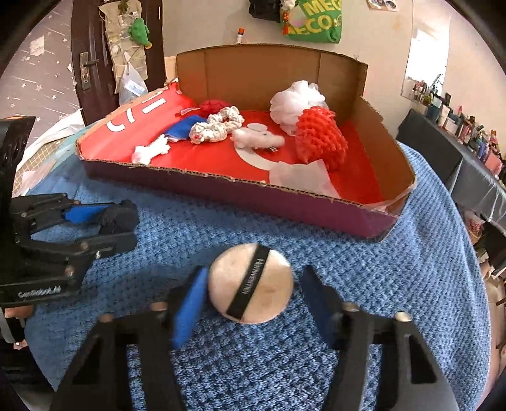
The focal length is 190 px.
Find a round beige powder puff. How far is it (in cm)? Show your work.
Pixel: (271, 296)
Opposite edges: (209, 271), (290, 297)
Size in pixels = sqrt((290 - 209)**2 + (297 - 271)**2) = 85 px
True size ~ 5.2 cm
Depth = focal length * true size / size in pixels = 190 * 5.2 / 85 = 11.6 cm
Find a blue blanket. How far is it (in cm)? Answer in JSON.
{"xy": [294, 376], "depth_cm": 8.1}
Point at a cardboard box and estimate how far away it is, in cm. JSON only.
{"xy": [243, 74], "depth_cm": 27.7}
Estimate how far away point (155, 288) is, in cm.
11.5
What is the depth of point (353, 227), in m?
0.13
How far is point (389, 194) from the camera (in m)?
0.12
